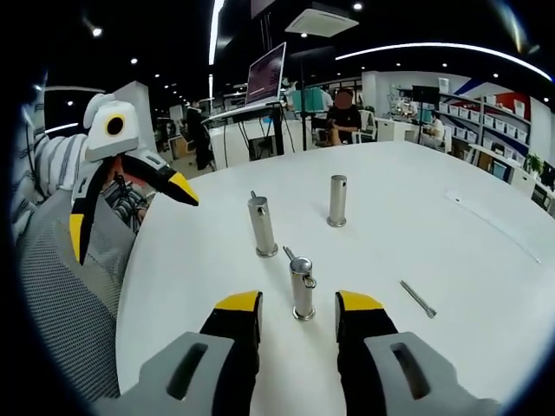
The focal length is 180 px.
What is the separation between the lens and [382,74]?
13.124ft

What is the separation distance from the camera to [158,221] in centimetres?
28.7

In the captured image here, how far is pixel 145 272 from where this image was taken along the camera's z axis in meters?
0.177

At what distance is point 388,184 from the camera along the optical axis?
1.130 ft

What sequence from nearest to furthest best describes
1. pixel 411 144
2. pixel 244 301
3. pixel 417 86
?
pixel 244 301 → pixel 411 144 → pixel 417 86

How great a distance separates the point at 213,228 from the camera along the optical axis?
0.836ft

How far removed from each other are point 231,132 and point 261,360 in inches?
79.53

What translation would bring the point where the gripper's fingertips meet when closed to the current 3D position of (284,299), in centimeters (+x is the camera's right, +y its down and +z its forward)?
(-0.8, 1.6, 2.6)

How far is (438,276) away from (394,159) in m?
0.466

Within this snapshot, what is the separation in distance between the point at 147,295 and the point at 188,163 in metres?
4.503

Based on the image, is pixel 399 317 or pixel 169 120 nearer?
pixel 399 317

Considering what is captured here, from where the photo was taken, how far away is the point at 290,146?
6.841 ft

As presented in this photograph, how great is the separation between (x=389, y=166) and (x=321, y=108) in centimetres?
147.2

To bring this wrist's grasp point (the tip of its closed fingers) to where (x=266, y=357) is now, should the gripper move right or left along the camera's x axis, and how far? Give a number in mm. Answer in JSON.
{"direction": "left", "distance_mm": 21}

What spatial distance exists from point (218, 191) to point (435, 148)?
436.2 centimetres

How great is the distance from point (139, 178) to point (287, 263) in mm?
223

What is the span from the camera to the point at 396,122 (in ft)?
8.761

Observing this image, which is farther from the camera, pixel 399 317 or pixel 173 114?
pixel 173 114

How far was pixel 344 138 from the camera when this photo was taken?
2.071 meters

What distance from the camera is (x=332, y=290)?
0.155m

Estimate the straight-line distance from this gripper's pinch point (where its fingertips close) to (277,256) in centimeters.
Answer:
7.8

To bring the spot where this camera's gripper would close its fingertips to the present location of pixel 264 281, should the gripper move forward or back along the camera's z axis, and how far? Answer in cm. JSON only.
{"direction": "forward", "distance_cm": 4.5}

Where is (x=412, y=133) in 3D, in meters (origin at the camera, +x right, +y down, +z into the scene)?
(2.546, -1.640, 2.923)

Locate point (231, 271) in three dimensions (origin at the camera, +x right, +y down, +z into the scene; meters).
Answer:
(-0.062, 0.064, 0.183)

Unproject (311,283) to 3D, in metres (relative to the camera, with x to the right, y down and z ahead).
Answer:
(0.013, 0.043, 0.103)

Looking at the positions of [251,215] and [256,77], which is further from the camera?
[256,77]

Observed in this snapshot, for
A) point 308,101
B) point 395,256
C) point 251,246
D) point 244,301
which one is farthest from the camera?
point 308,101
